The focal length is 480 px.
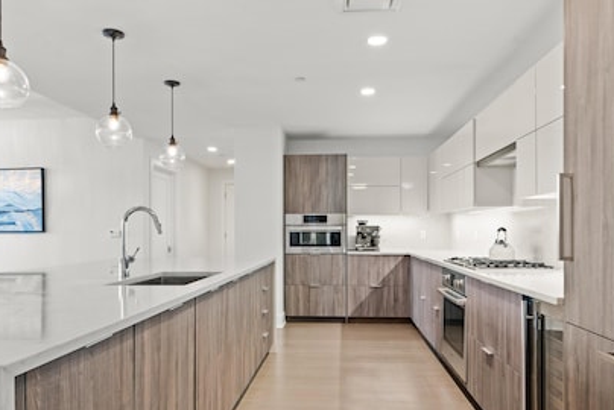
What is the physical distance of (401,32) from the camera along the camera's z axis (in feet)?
10.2

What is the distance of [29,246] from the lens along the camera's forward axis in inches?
248

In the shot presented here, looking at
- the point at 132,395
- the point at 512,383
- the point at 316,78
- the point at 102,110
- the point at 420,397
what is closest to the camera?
the point at 132,395

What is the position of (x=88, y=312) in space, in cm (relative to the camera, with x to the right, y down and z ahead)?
(-64, 32, 142)

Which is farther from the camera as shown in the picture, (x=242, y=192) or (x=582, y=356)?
(x=242, y=192)

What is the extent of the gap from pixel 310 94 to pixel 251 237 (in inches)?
75.4

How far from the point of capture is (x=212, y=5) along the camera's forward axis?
9.17 feet

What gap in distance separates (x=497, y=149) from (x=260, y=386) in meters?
2.34

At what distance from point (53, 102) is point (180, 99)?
1.49 metres

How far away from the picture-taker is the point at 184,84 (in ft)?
14.0

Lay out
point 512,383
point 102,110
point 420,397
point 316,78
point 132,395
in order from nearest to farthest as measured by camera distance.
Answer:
point 132,395 < point 512,383 < point 420,397 < point 316,78 < point 102,110

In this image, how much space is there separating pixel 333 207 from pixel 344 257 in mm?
648

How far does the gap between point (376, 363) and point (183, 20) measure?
9.53 ft

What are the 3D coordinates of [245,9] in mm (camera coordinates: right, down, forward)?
(-346, -1101, 2839)

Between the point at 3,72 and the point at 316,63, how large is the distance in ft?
6.81

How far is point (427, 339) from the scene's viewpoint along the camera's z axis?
450 centimetres

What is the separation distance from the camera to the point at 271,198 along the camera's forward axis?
563 centimetres

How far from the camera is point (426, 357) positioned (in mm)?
4084

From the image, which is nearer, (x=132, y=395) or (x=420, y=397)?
(x=132, y=395)

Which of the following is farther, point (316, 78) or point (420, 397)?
point (316, 78)

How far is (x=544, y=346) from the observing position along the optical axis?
1966mm

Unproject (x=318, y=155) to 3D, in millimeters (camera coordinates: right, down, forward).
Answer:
(149, -606, 6101)

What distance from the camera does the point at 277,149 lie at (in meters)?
5.68
